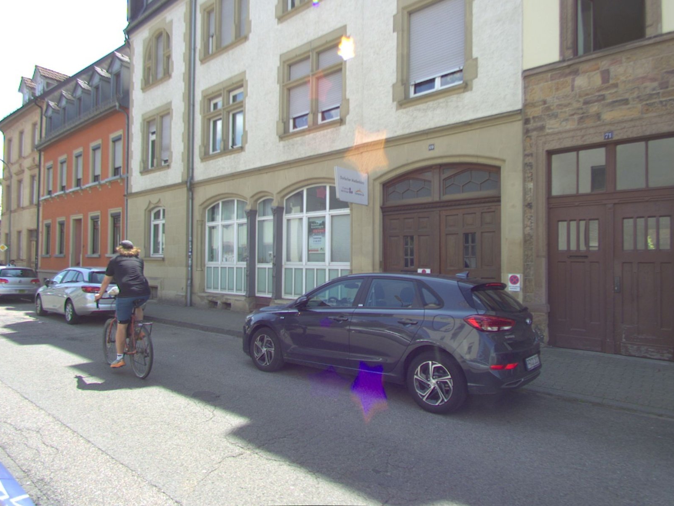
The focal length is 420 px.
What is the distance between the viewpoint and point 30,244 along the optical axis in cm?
2613

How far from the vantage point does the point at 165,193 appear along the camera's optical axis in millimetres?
15028

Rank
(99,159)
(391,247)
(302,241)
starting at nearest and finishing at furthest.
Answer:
(391,247) → (302,241) → (99,159)

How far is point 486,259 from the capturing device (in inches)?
327

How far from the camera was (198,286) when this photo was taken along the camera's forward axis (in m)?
14.0

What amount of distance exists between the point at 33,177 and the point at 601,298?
30.2 meters

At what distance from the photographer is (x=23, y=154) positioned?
27627 millimetres

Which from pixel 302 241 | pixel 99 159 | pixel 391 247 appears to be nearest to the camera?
pixel 391 247

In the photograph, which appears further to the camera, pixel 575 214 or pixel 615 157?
pixel 615 157

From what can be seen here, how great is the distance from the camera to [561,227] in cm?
755

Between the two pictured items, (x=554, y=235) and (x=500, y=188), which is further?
(x=500, y=188)

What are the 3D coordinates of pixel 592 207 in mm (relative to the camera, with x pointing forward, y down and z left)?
(7208, -744, -4265)

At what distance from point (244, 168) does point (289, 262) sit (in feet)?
10.5

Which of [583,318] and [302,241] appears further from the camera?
[302,241]

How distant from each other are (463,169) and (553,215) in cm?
193

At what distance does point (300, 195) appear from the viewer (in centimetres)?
1239

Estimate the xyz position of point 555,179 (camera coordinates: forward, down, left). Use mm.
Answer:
(7719, -1284, -3908)

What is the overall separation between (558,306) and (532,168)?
243cm

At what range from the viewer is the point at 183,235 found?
1429cm

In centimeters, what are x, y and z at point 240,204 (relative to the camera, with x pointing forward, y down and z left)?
(1364, -154, 318)

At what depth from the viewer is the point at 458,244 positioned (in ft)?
28.4

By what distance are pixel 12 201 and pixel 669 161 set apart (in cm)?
3505

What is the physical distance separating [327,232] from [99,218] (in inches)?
539
